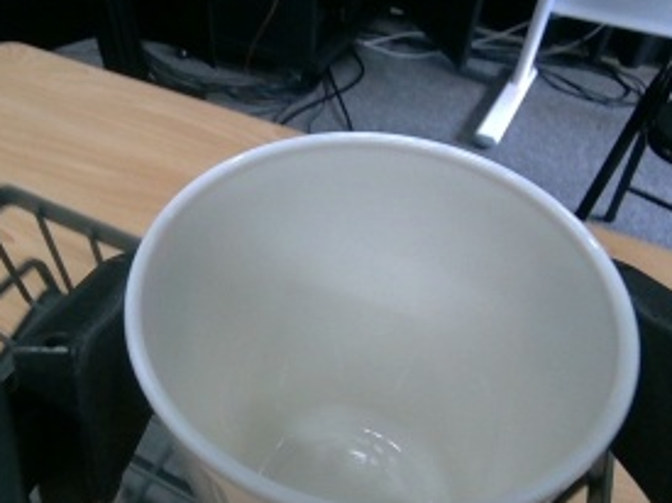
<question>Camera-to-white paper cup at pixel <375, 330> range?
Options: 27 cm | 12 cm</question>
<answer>12 cm</answer>
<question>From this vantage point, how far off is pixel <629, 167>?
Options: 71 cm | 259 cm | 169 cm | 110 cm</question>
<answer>110 cm</answer>
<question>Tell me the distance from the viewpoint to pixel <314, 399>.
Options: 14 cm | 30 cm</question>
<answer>14 cm</answer>
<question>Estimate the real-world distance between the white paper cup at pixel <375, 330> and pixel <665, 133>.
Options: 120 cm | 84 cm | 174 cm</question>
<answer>84 cm</answer>
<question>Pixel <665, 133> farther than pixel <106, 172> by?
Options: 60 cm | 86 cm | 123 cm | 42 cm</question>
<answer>42 cm</answer>
